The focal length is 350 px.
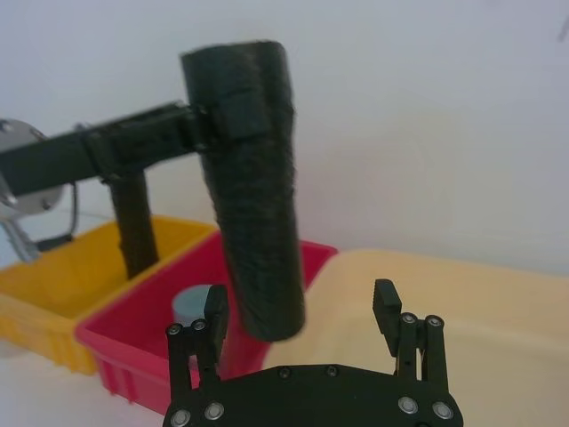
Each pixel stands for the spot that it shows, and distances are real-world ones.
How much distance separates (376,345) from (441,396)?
281 mm

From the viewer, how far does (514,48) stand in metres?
0.354

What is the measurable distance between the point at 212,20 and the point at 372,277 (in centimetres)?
39.7

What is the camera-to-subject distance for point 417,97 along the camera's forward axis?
0.407 m

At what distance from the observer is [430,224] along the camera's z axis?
17.97 inches

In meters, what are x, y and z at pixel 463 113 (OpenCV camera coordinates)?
(0.202, -0.114, 0.395)

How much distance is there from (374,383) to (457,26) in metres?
0.390

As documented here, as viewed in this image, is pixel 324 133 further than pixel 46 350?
Yes

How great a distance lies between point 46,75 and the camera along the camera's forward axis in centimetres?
61.2

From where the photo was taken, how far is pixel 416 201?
0.454 meters

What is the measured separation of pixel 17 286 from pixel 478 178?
56.1cm

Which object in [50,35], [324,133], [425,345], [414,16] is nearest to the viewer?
[425,345]

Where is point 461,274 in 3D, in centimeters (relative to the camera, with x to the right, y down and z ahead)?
(19.3, 6.7, 38.1)

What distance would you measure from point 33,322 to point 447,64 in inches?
19.59

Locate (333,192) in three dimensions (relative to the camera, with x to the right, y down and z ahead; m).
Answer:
(0.067, -0.030, 0.493)

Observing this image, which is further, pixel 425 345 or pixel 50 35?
pixel 50 35

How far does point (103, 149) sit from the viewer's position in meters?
0.156

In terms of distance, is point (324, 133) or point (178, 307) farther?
point (324, 133)

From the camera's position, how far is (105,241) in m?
0.499

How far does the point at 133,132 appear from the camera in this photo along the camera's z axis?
154 millimetres

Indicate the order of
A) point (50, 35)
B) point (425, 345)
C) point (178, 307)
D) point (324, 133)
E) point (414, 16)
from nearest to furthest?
point (425, 345)
point (178, 307)
point (414, 16)
point (324, 133)
point (50, 35)

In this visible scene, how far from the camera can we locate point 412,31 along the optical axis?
38.2cm
